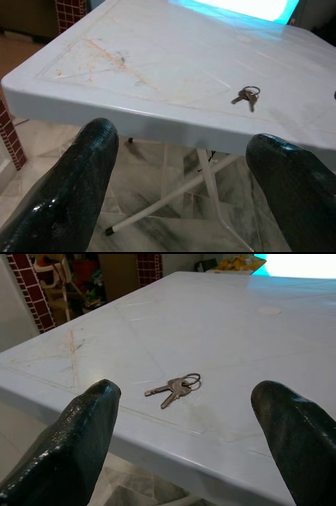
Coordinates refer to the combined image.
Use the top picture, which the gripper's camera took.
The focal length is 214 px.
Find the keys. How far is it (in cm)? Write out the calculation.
Pixel: (246, 95)
Edges: (238, 92), (257, 100)
Apparent size = √((257 − 238)² + (100 − 92)²) = 21 px
Actual size ≈ 3.1 cm
Distance = focal length × actual size ÷ apparent size = 214 × 3.1 ÷ 21 = 31.6 cm
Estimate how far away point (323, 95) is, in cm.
39.5
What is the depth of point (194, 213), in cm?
93.9
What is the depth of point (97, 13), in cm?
48.8
